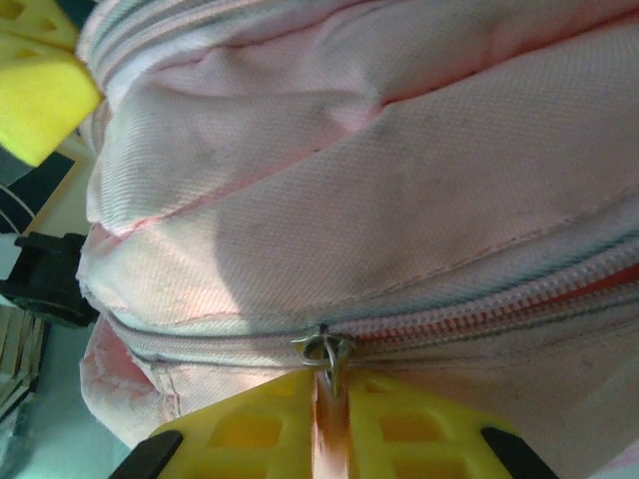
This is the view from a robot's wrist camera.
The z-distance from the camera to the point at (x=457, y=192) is 7.6 cm.
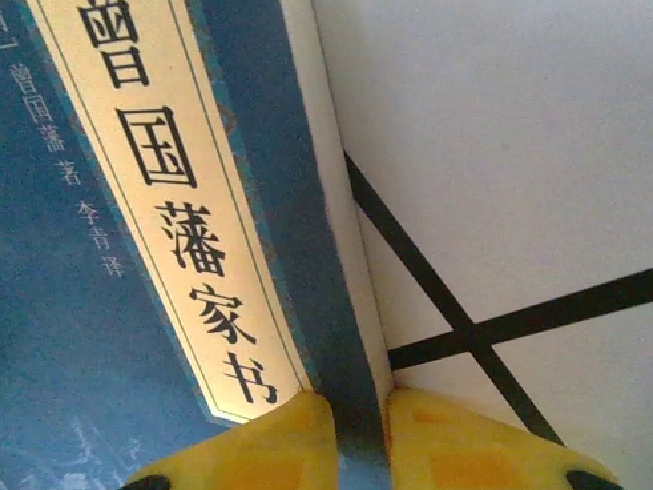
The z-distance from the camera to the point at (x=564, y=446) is 7.2 cm.
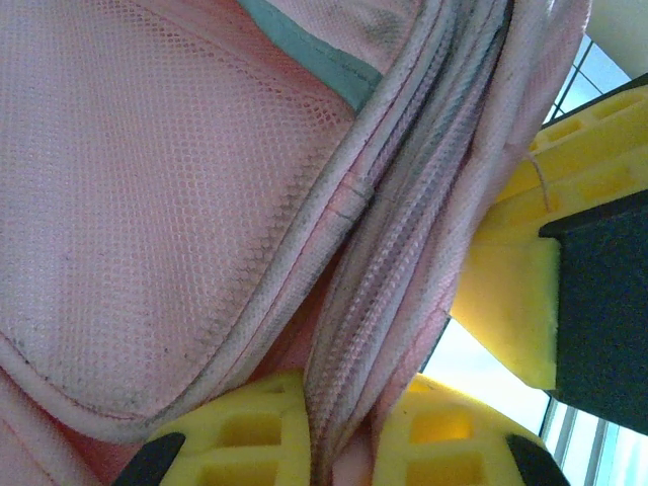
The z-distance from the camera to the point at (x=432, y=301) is 7.2 cm.
